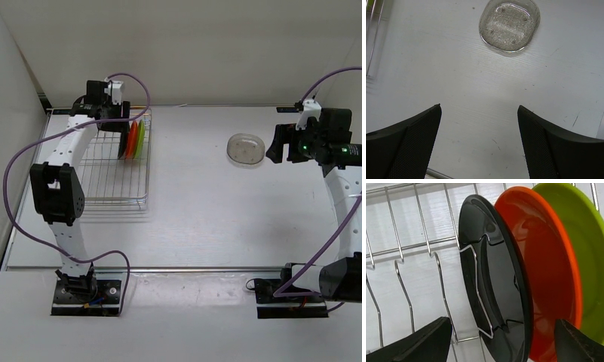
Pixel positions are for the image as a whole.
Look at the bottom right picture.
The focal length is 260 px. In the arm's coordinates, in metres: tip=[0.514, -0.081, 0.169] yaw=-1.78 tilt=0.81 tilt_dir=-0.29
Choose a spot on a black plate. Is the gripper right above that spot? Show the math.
Black plate: at (496, 299)
Spot straight below the gripper: (498, 311)
Offset right in the picture ≈ -0.002 m
Offset up in the picture ≈ 0.009 m
Picture right, in the arm's axes = (cos(yaw), sin(yaw)) = (cos(-1.78), sin(-1.78)) = (-0.208, -0.978)
Picture up, in the arm's axes = (-sin(yaw), cos(yaw)) = (0.978, -0.208)
Move = offset right * picture right + offset up * picture up = -0.002 * (-0.208, -0.978) + 0.009 * (0.978, -0.208) = (0.009, 0.000) m
Target = tip + move = (0.514, -0.081) + (0.009, 0.000) = (0.523, -0.081) m
Length of the move = sqrt(0.009^2 + 0.000^2) = 0.009 m
Lined up (within 0.02 m)? 0.009 < 0.02, so yes
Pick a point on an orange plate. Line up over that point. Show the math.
Orange plate: at (548, 273)
Spot straight below the gripper: (498, 311)
Offset right in the picture ≈ 0.036 m
Offset up in the picture ≈ 0.030 m
Picture right, in the arm's axes = (cos(yaw), sin(yaw)) = (cos(-1.78), sin(-1.78)) = (-0.208, -0.978)
Picture up, in the arm's axes = (-sin(yaw), cos(yaw)) = (0.978, -0.208)
Move = offset right * picture right + offset up * picture up = 0.036 * (-0.208, -0.978) + 0.030 * (0.978, -0.208) = (0.022, -0.041) m
Target = tip + move = (0.514, -0.081) + (0.022, -0.041) = (0.536, -0.122) m
Length of the move = sqrt(0.022^2 + (-0.041)^2) = 0.047 m
Lined up before moving (within 0.02 m)? 0.047 >= 0.02, so no
